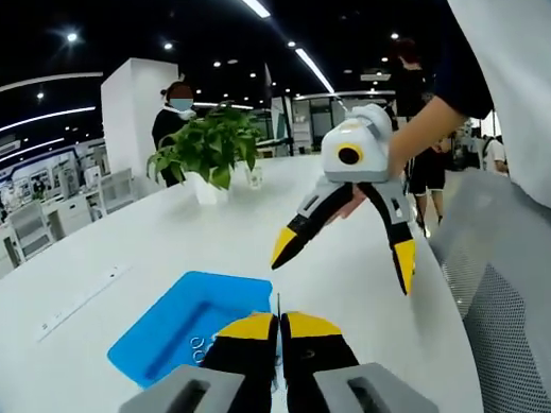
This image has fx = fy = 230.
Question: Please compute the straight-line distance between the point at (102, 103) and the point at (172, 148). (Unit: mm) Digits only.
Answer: 3677

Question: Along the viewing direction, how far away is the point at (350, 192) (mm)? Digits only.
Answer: 269

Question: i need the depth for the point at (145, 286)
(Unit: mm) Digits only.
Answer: 329

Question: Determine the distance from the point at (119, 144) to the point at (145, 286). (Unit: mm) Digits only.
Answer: 3438

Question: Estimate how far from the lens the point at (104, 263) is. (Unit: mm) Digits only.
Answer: 411

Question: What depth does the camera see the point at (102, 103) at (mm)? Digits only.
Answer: 2674

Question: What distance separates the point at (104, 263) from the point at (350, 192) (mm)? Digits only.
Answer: 547

